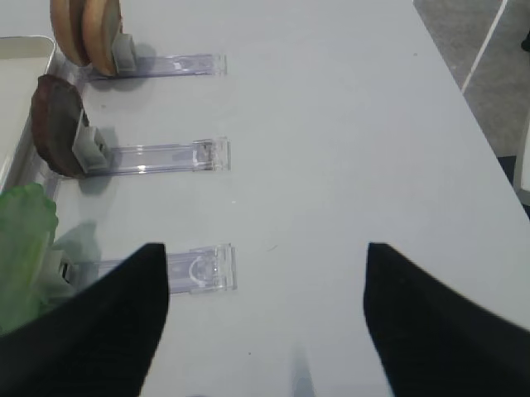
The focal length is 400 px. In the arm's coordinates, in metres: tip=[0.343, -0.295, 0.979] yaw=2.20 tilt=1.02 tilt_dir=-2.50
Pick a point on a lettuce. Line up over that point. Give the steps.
Lettuce: at (25, 249)
Spot straight below the gripper: (269, 395)
Error right in the image ~ -0.170 m
Error up in the image ~ 0.081 m
Image right, in the arm's axes = (cos(yaw), sin(yaw)) = (cos(2.20), sin(2.20)) = (-0.589, 0.808)
Image up, in the arm's axes = (-sin(yaw), cos(yaw)) = (-0.808, -0.589)
Move = error right * image right + error up * image up = -0.170 * (-0.589, 0.808) + 0.081 * (-0.808, -0.589) = (0.035, -0.185) m
Goal = tip + move = (0.343, -0.295) + (0.035, -0.185) = (0.378, -0.480) m
Distance to move = sqrt(0.035**2 + (-0.185)**2) = 0.188 m
Lined up before moving (within 0.02 m)? 0.188 >= 0.02, so no
